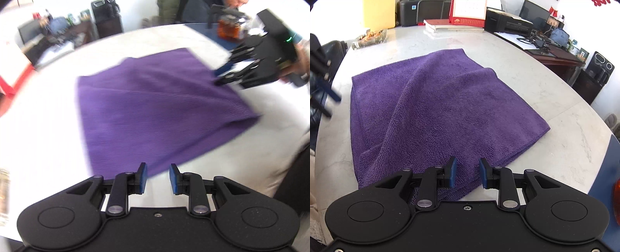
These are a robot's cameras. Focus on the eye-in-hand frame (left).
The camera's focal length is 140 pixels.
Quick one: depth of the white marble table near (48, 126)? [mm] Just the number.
278
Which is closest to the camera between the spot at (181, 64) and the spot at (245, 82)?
spot at (245, 82)
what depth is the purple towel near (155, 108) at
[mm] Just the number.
264
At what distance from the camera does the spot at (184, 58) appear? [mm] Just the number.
356
